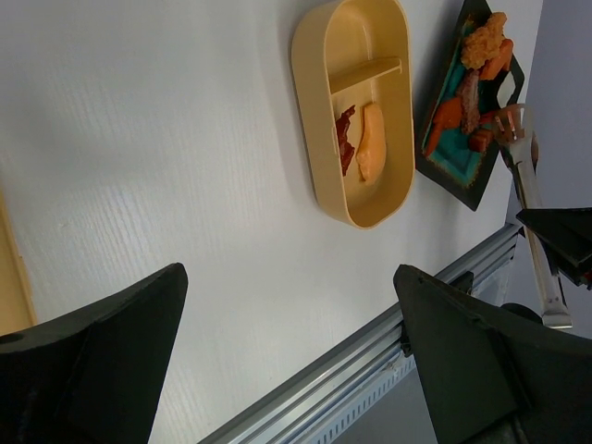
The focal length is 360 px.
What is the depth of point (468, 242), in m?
0.603
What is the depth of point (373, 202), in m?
0.369
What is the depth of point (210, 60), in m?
0.239
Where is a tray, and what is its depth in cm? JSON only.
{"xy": [350, 43], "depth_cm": 30.9}
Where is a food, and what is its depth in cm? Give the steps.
Location: (371, 156)
Edges: (367, 184), (377, 104)
Size in the image = sqrt((377 - 367)^2 + (184 - 104)^2) = 81 px
Physical size ≈ 7.7 cm
Depth = focal length * physical size / size in the image = 360 * 7.7 / 81 = 34.2 cm
